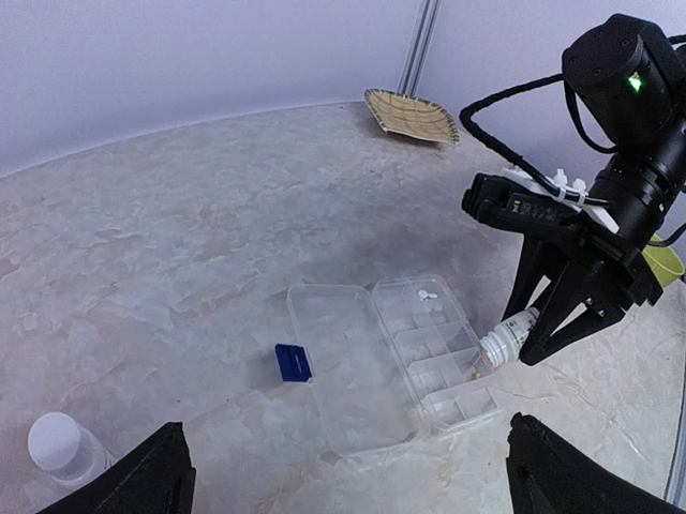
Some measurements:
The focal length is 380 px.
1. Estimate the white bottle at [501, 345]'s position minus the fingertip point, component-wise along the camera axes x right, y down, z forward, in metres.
0.103, 0.008, 0.139
